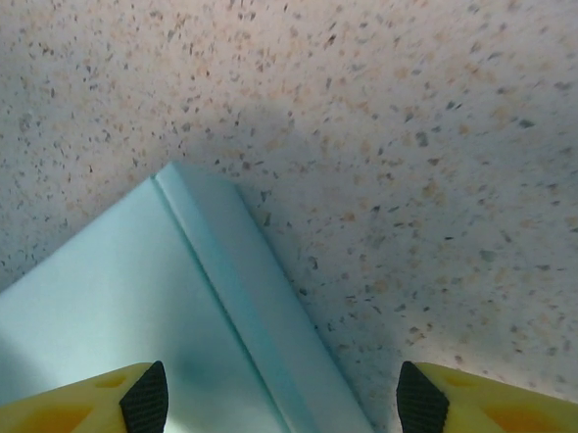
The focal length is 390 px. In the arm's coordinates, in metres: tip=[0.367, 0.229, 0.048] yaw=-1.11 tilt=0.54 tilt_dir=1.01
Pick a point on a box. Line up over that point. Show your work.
Box: pixel (139, 323)
Where the gripper would land: (288, 374)
Gap right in the picture ≈ -0.041 m
Gap up in the picture ≈ 0.012 m
Picture right, in the arm's axes = (cos(yaw), sin(yaw)) = (cos(-1.11), sin(-1.11)) = (0.445, -0.896)
Picture up, in the arm's axes = (-sin(yaw), cos(yaw)) = (0.896, 0.445)
Move = gap right · picture right + gap up · picture up = -0.041 · (0.445, -0.896) + 0.012 · (0.896, 0.445) = (-0.007, 0.042) m
Goal = tip + move = (0.367, 0.229) + (-0.007, 0.042) = (0.360, 0.271) m
Distance to move = √((-0.007)² + 0.042²) = 0.043 m
Lined up before moving (within 0.02 m)? 0.043 ≥ 0.02, so no
